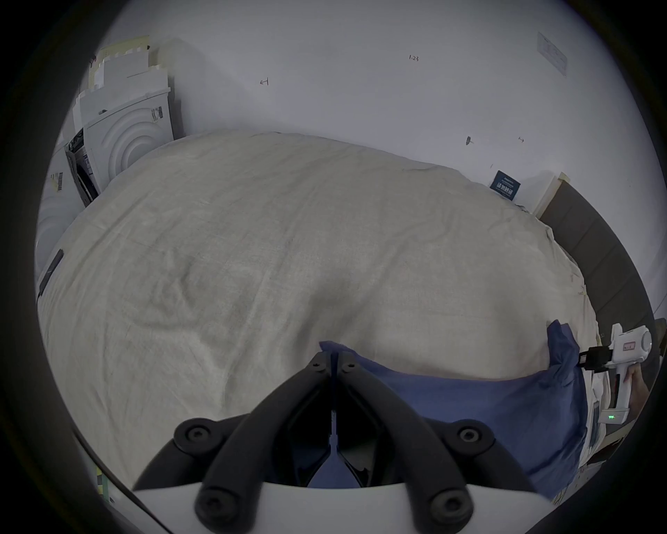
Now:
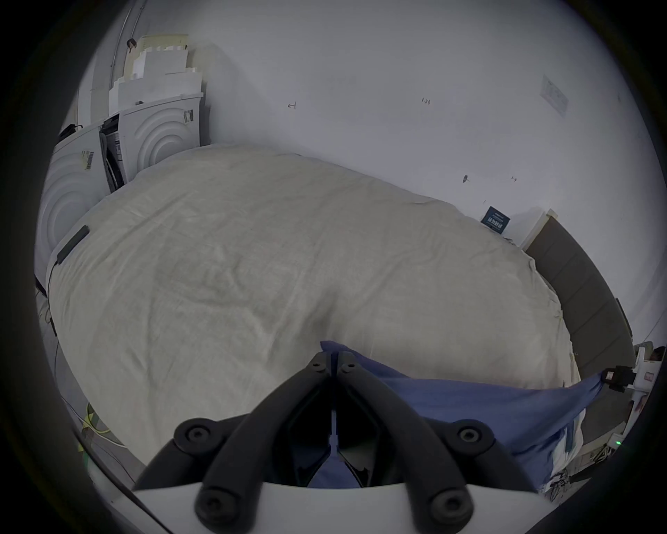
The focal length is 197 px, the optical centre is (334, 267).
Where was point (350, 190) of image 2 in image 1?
[336, 160]
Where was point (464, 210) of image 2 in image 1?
[470, 176]
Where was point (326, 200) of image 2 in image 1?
[305, 174]
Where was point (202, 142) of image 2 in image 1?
[176, 136]
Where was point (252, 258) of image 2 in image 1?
[204, 259]
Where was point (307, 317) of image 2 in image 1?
[273, 339]
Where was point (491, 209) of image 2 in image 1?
[499, 173]
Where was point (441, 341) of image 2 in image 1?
[468, 349]
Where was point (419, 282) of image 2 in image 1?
[433, 267]
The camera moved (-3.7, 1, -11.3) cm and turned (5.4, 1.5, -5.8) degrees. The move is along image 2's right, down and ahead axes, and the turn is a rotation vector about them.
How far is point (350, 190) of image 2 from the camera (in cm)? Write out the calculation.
Same point in image 1: (336, 160)
Lens distortion: too large to triangulate
Estimated depth ≈ 68.0 cm
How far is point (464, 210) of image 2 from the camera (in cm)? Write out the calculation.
Same point in image 1: (470, 176)
Lens distortion: too large to triangulate
Estimated depth ≈ 91.9 cm
